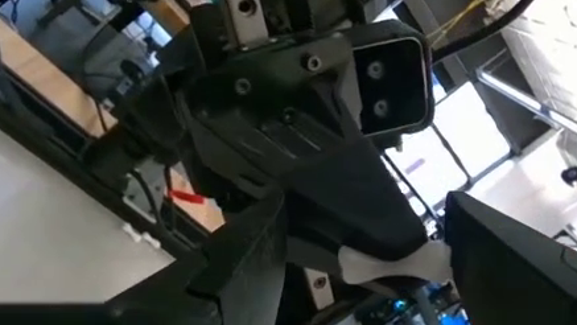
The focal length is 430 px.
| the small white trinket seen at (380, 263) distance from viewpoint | 0.1 meters |
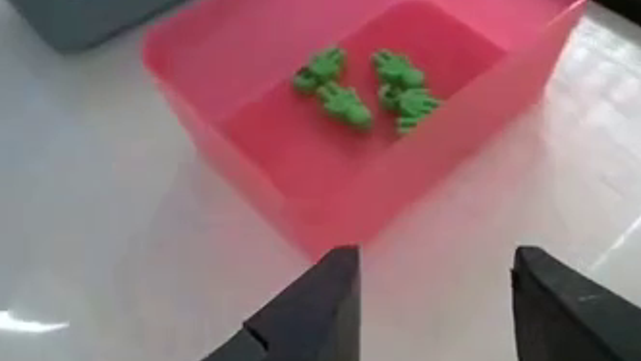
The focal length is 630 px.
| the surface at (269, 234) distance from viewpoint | 0.3 meters |
